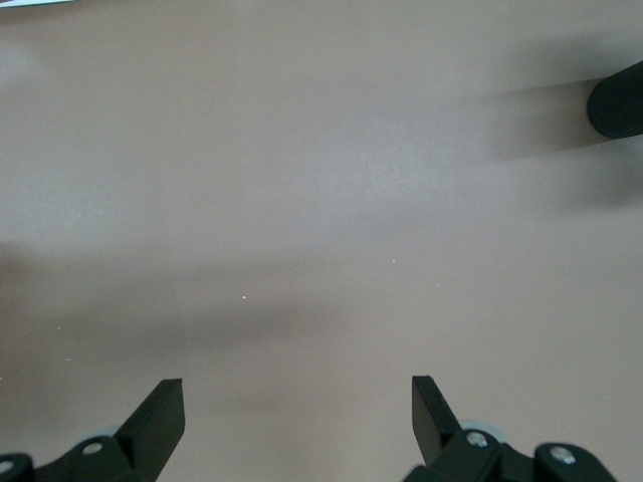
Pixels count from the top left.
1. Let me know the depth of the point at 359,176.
approximately 0.604 meters
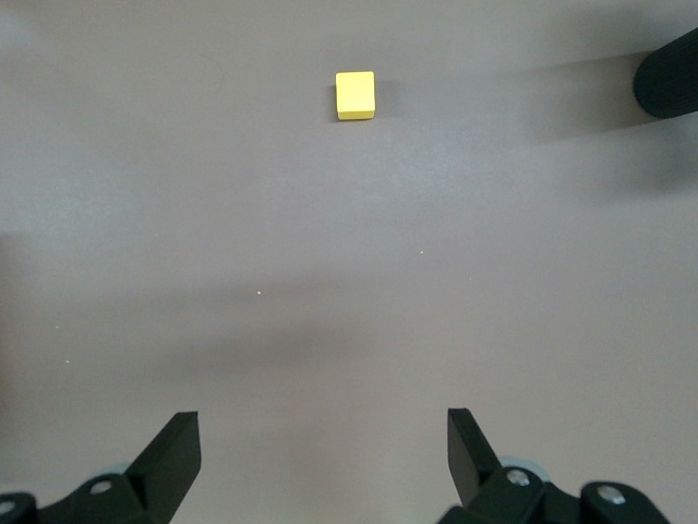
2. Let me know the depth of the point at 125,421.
approximately 0.652 meters
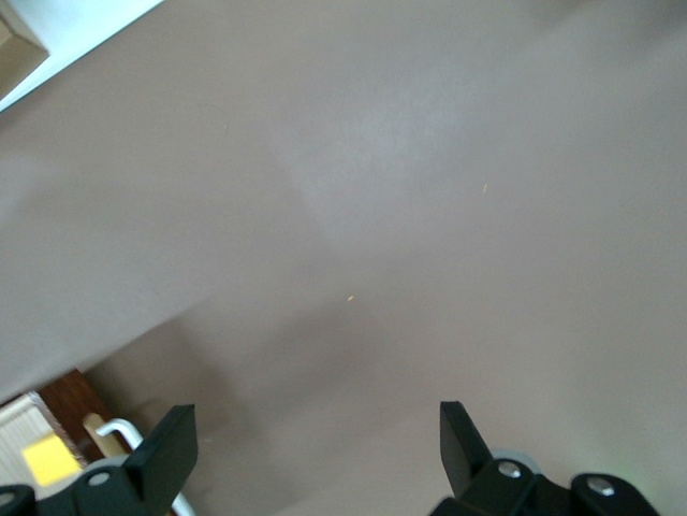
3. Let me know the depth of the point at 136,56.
approximately 0.563 meters
